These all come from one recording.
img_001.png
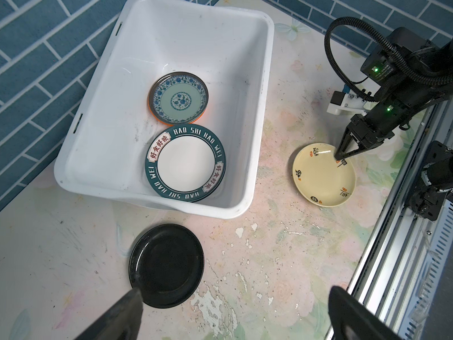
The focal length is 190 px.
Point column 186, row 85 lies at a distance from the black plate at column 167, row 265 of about 40.4 cm.
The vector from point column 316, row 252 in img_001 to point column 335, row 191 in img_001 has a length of 14.5 cm.
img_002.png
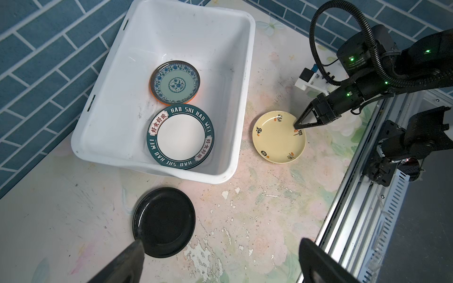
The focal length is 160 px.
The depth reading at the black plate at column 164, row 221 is 39.3 cm.
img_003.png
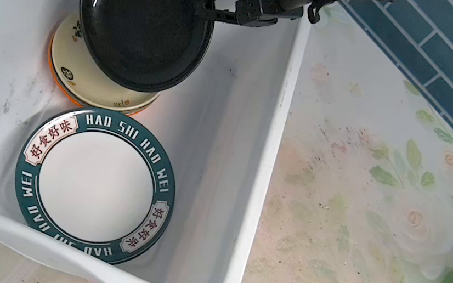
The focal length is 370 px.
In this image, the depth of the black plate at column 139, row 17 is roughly 43.8 cm.
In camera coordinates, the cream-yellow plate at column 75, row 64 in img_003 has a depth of 46.9 cm.
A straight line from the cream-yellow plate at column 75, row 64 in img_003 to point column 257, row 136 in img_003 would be 24.7 cm long.
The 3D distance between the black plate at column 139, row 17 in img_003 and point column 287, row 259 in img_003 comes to 33.2 cm.
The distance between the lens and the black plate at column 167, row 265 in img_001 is 38.5 cm.
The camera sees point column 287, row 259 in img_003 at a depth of 49.0 cm.
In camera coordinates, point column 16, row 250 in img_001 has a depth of 40.8 cm.
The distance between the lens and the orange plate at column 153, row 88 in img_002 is 46.7 cm.
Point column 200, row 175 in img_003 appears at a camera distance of 48.6 cm.
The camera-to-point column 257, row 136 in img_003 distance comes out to 40.0 cm.
